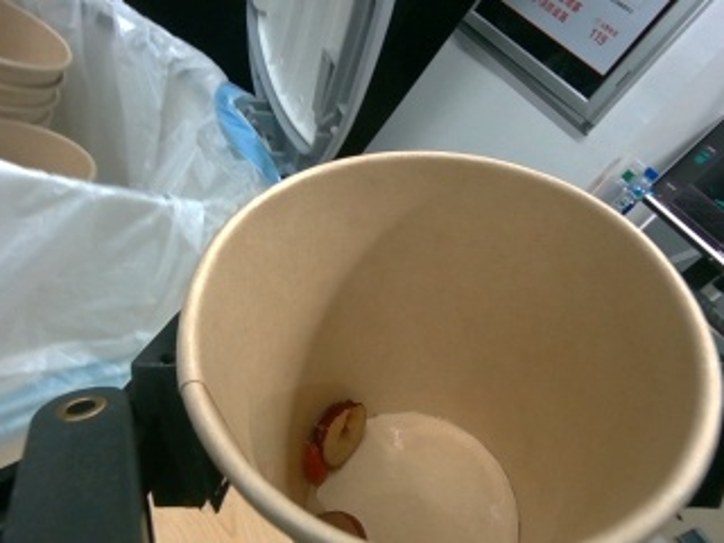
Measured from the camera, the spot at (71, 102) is 0.30 metres away.
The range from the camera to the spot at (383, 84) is 1.52 metres.
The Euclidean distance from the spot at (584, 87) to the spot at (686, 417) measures 1.48 metres.
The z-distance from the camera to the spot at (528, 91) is 1.44 metres.
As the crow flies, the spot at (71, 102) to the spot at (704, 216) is 1.71 metres.
